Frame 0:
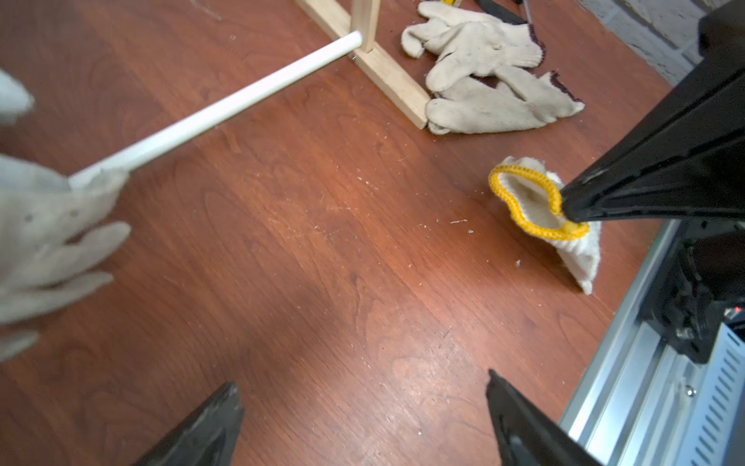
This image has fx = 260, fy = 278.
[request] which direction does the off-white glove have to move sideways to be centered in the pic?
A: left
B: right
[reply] A
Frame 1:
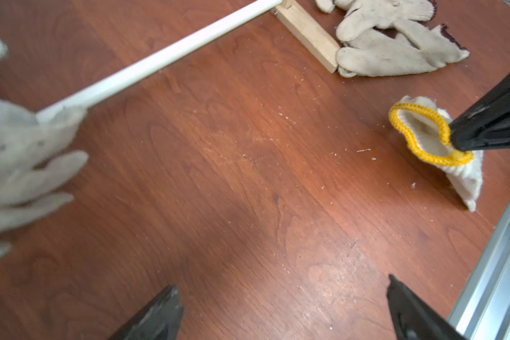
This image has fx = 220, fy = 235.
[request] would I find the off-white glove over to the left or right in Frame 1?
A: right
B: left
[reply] A
